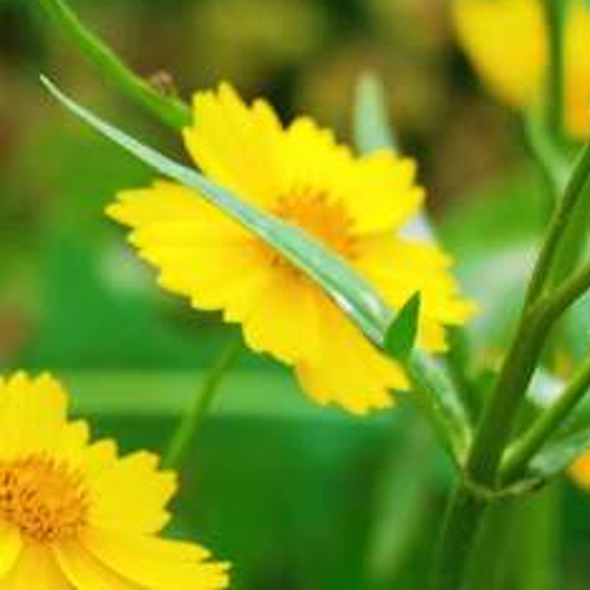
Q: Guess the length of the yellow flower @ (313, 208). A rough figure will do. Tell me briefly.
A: My estimate is 0.04 m.
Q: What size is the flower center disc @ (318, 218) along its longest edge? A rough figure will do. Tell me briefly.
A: That's around 0.01 m.
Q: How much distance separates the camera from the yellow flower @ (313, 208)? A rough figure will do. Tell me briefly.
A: The camera is 0.48 m from the yellow flower @ (313, 208).
